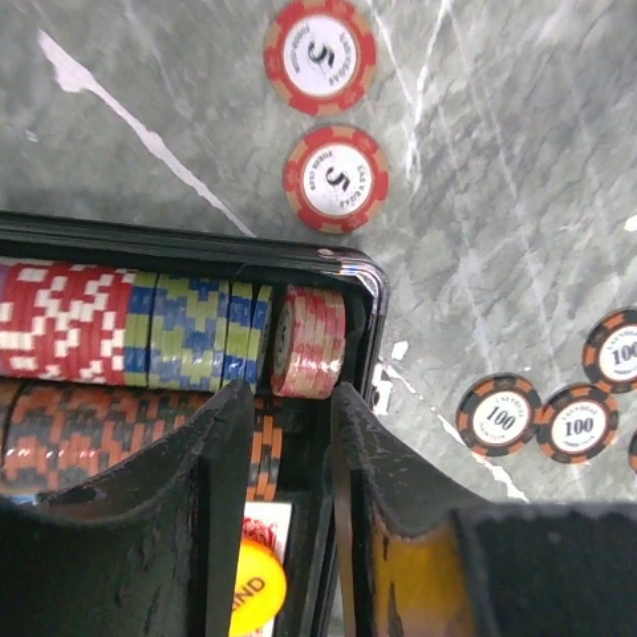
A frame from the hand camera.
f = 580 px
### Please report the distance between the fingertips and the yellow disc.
Around 11.9 centimeters.

